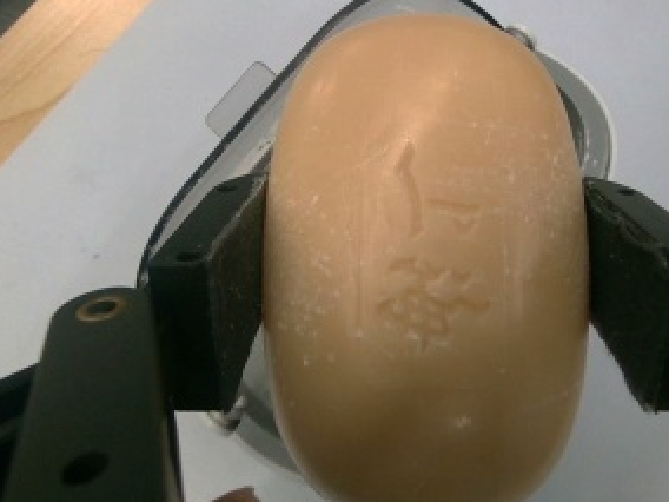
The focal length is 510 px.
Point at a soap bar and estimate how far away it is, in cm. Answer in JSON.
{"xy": [427, 288], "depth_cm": 7.5}
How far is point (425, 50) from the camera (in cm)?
8.5
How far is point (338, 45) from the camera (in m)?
0.090
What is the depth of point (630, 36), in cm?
18.8
